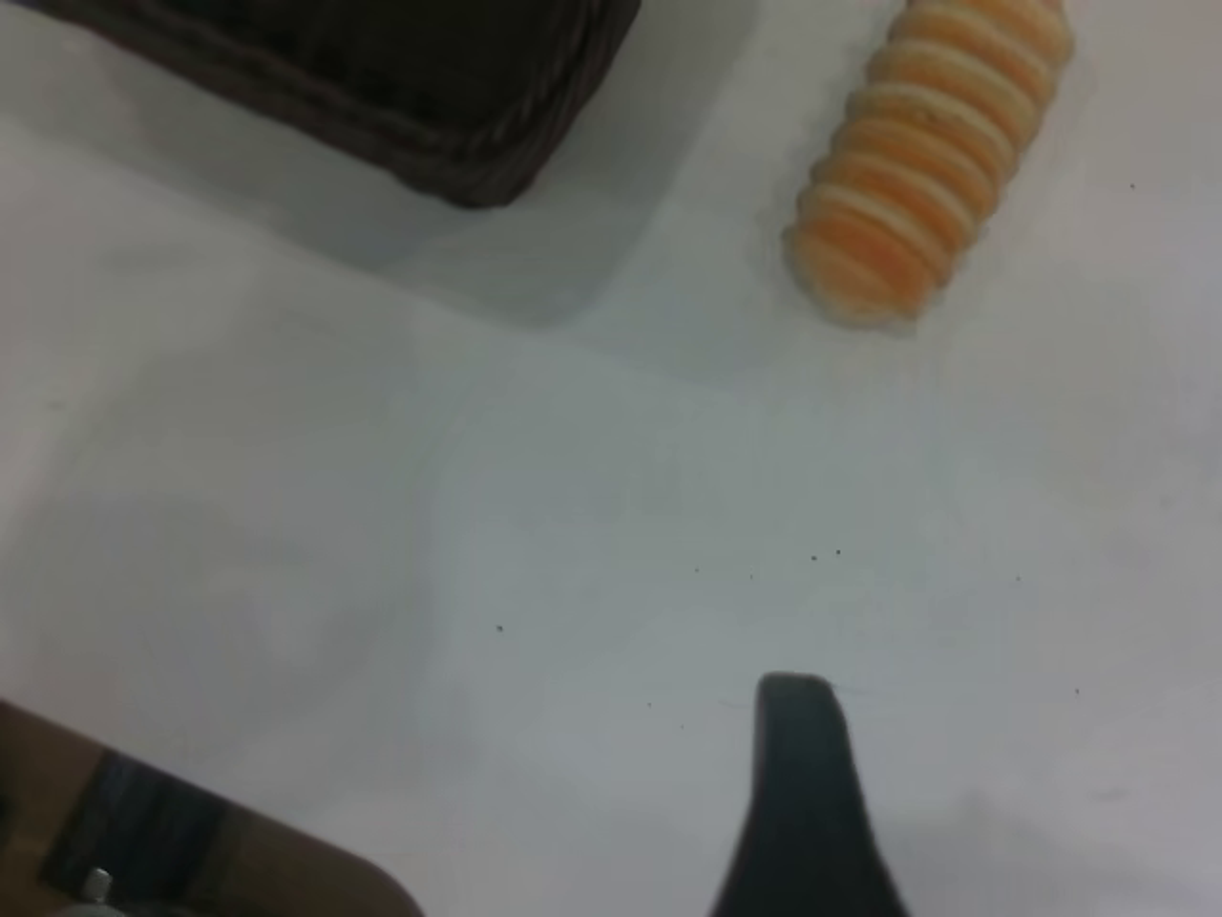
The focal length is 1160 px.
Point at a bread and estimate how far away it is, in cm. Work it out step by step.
Pixel: (930, 153)
Edge pixels: (848, 106), (1005, 189)
Apparent size = √((1005 - 848)² + (189 - 106)²) = 178 px
Real size ≈ 6.3 cm
Depth = focal length × real size / apparent size = 1160 × 6.3 / 178 = 41.1 cm
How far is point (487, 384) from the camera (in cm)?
43.3
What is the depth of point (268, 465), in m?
0.43
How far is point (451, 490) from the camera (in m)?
0.42
